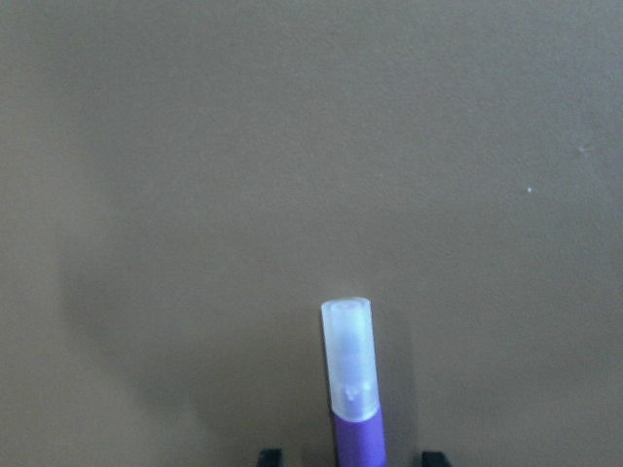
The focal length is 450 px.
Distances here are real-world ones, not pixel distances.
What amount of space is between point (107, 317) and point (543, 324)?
0.479 ft

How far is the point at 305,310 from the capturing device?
0.494 feet

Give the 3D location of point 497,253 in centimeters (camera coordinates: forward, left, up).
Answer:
(14.4, -5.9, -0.7)

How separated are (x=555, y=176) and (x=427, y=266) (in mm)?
48

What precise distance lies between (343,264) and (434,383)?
0.051 m

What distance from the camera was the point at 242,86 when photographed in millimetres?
142

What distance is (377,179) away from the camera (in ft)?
0.469

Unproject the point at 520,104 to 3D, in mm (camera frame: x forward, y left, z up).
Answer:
(137, -63, 39)

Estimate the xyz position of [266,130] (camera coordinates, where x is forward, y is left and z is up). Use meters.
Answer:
(0.143, 0.015, 0.032)

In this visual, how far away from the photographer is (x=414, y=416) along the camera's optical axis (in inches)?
6.03

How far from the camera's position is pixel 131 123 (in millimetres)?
145

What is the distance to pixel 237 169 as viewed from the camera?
5.73 inches

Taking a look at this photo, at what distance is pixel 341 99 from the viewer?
0.461 ft

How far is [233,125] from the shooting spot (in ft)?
0.471

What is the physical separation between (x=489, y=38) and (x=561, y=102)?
0.029m

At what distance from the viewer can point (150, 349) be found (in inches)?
6.14

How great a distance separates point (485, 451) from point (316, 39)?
14.7 centimetres

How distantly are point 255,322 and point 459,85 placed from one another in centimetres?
10.0
